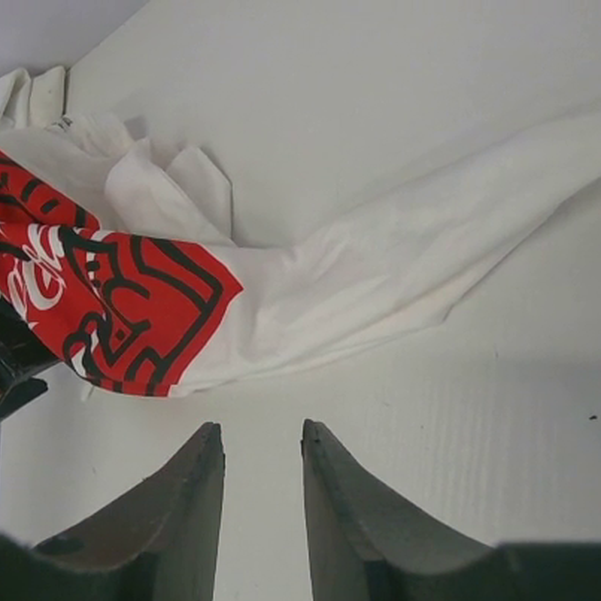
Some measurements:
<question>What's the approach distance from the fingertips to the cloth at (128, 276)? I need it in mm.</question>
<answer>193 mm</answer>
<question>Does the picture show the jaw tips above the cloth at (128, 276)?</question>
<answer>no</answer>
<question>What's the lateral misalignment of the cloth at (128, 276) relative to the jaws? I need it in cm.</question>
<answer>left: 8.6 cm</answer>
